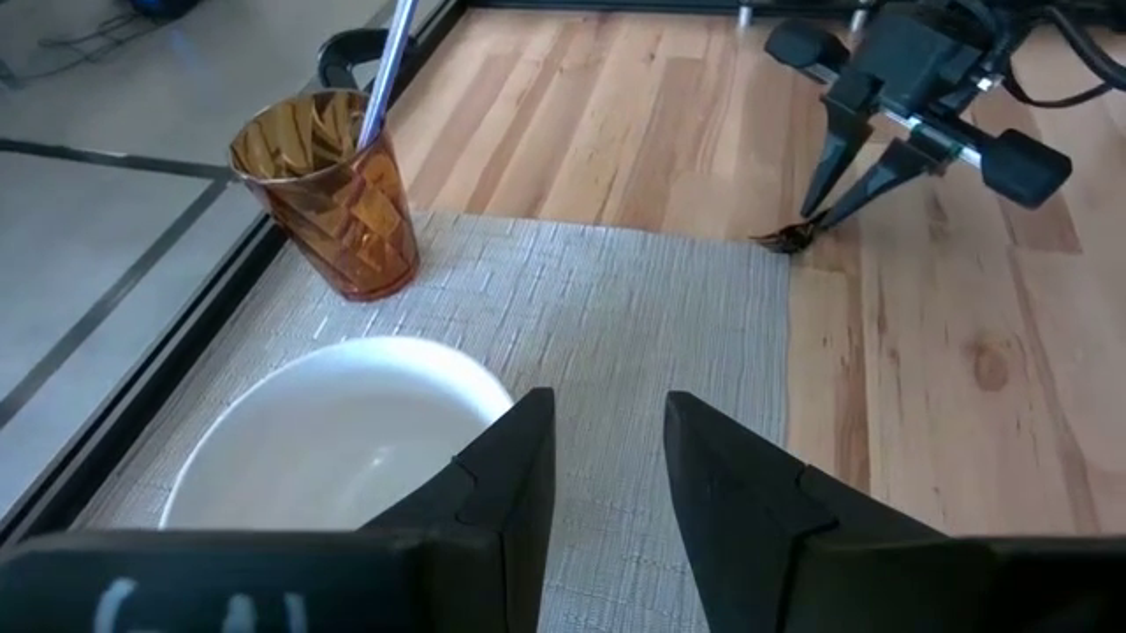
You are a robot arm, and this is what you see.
Operator: I'd like to know the width of the amber faceted cup. [centimetres]
Robot: Roughly 7.8 centimetres.
Operator: The white bowl — depth (centimetres)?
Robot: Roughly 29.3 centimetres.
